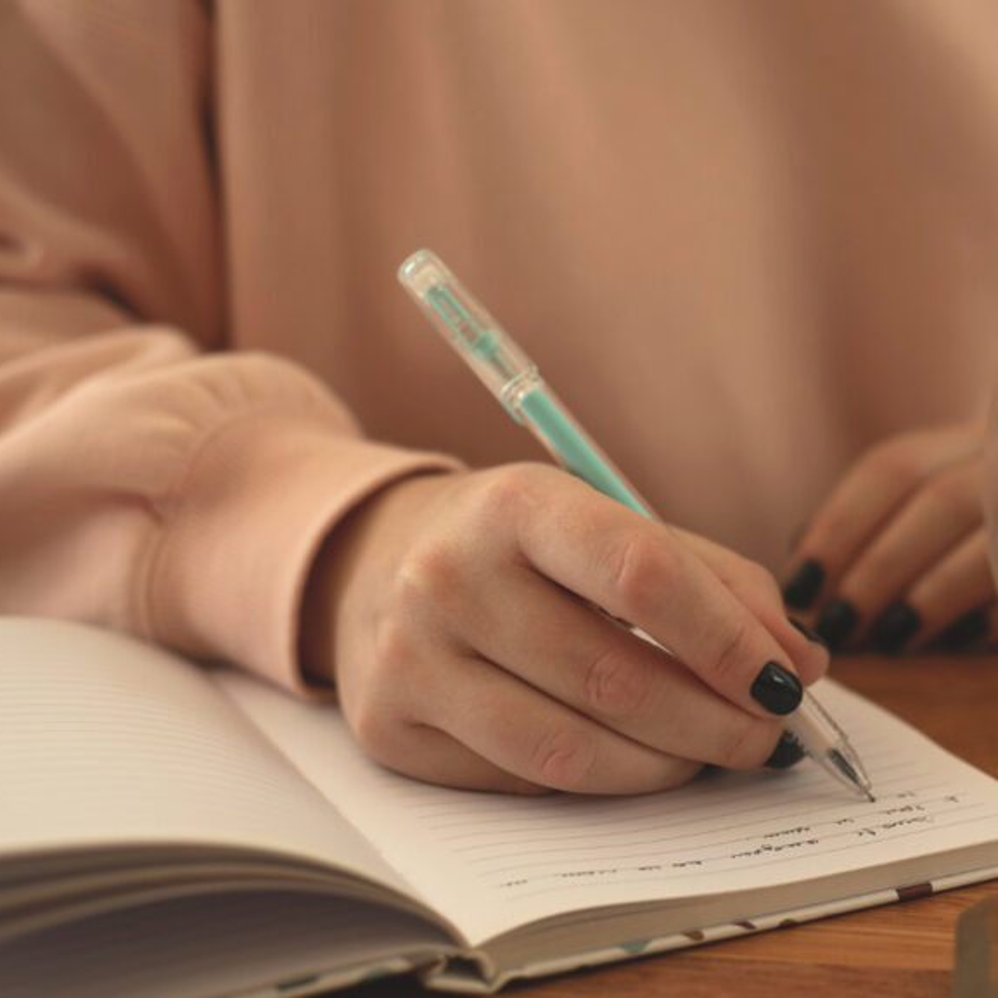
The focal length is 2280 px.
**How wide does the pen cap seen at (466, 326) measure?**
~0.011 meters

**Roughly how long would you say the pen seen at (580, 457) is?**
~0.150 meters

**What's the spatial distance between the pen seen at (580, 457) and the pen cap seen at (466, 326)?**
~0.037 meters

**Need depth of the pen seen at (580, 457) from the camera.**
~0.484 meters

